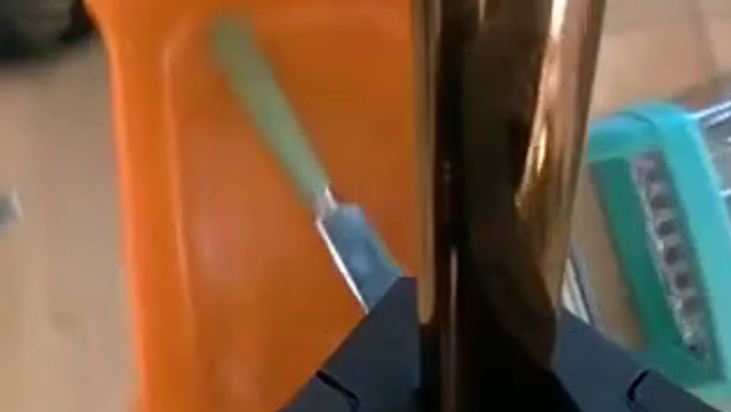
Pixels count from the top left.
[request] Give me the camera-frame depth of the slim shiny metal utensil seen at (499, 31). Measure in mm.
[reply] About 65 mm.
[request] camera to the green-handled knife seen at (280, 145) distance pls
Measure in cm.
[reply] About 32.1 cm.
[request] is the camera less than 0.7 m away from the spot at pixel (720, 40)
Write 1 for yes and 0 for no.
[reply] 1
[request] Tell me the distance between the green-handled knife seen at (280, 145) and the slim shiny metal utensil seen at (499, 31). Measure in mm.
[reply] About 260 mm.
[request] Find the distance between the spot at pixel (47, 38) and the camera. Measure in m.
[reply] About 0.299 m.
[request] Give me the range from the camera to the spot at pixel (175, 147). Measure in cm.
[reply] About 31.6 cm.
